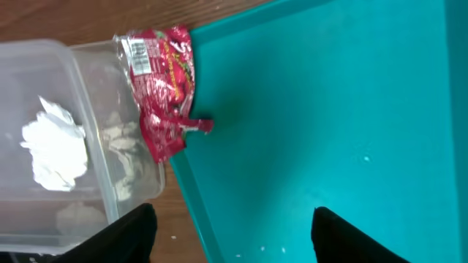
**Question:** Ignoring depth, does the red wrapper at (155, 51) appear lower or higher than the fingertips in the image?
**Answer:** higher

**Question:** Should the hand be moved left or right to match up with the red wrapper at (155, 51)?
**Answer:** left

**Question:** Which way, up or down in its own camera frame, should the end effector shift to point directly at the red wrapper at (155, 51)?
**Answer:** up

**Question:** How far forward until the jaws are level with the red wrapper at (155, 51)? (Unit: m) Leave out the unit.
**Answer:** 0.159

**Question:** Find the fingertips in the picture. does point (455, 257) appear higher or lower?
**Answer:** lower

